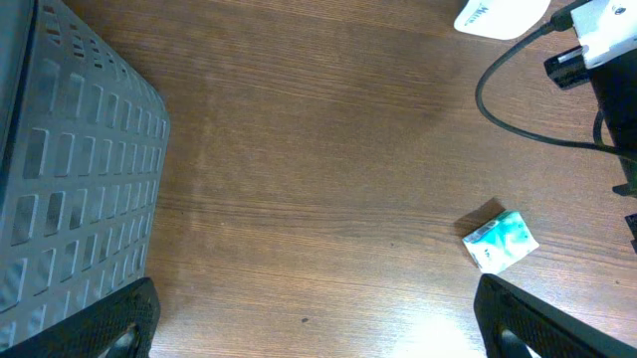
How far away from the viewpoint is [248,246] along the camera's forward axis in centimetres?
41.4

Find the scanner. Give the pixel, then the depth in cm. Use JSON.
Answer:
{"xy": [502, 15], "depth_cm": 37.8}

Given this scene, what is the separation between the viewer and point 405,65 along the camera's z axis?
42.0 cm

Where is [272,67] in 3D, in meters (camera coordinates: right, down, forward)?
(-0.062, -0.145, 0.413)

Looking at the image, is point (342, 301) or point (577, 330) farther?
point (342, 301)

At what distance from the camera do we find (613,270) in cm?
43.6

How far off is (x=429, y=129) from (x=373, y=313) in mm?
252

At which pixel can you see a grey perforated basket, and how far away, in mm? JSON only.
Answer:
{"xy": [70, 189], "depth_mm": 210}

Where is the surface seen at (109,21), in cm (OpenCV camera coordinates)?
(-26.6, -20.1, 40.3)

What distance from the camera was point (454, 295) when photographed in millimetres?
427

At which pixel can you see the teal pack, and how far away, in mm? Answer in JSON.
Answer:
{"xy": [502, 242], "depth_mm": 399}

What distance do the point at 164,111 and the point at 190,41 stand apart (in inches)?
3.89

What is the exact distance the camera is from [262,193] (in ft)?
1.36

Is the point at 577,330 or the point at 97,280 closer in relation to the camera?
the point at 577,330

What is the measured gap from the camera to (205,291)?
0.41 meters

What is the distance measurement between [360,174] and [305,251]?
0.12 m

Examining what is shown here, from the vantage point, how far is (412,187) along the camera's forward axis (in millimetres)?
423

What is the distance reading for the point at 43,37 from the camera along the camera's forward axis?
0.539 ft

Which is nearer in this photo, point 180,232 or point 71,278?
point 71,278

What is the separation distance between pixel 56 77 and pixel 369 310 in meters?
0.40

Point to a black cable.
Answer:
(517, 129)
